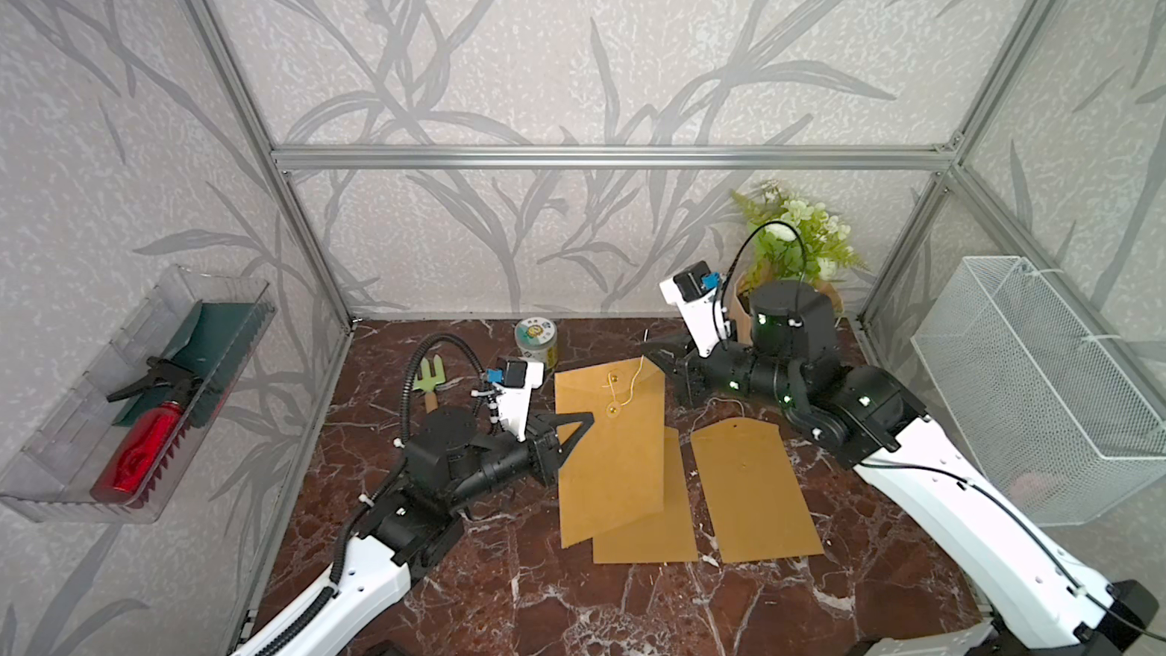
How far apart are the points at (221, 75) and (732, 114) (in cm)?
80.6
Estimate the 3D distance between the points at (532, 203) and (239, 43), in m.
0.510
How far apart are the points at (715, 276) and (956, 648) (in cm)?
42.0
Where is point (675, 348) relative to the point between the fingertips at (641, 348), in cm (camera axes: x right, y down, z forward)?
3.0, 0.2, -7.0
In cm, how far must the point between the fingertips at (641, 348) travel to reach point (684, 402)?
10.6
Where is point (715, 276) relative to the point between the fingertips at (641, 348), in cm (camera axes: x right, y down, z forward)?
5.9, -6.8, -12.4
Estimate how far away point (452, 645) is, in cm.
80.8
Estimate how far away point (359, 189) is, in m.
1.025
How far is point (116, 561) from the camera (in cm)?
67.2
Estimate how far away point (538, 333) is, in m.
1.089
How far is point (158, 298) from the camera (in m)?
0.733
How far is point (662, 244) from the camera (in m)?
1.135
